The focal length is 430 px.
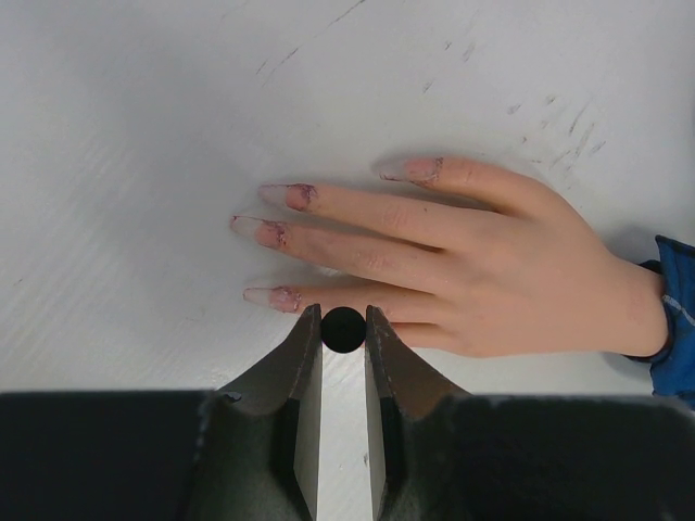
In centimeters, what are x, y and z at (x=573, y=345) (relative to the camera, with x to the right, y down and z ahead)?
(10.8, 3.8, 20.4)

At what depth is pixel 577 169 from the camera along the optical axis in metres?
0.226

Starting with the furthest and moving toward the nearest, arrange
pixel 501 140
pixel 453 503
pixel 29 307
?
pixel 501 140 → pixel 29 307 → pixel 453 503

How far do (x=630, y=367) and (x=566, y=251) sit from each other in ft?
0.427

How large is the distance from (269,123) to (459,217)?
0.089 m

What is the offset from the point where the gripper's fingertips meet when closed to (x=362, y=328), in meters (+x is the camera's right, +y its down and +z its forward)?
(0.006, 0.004, 0.000)

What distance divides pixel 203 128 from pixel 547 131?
0.168 meters

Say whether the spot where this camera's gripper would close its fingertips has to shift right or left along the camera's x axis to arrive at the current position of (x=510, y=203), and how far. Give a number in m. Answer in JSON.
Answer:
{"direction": "right", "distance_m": 0.072}

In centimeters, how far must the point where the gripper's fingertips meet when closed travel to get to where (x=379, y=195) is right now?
5.6

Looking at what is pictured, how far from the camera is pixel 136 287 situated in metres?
0.176

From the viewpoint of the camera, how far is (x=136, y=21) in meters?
0.161

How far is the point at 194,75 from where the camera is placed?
0.169 metres

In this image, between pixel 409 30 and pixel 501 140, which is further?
pixel 501 140

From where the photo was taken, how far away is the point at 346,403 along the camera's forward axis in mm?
211

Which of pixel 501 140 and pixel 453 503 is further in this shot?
pixel 501 140

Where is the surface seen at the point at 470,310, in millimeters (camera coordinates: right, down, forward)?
(53, 19, 185)

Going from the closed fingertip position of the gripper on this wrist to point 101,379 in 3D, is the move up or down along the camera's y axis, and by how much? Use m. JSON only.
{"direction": "down", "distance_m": 0.030}

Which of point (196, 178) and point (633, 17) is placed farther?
point (633, 17)

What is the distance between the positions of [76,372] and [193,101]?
0.121 m

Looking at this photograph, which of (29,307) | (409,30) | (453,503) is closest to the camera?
(453,503)

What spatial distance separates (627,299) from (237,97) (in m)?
0.196

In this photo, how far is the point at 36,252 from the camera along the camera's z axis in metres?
0.164

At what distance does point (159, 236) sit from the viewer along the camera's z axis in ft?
0.574

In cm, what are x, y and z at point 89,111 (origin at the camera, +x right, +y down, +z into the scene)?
(-9.9, -6.0, 16.1)

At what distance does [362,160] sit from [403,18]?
6.5cm

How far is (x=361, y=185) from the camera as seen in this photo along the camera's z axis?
0.195 meters

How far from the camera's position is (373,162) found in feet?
0.639
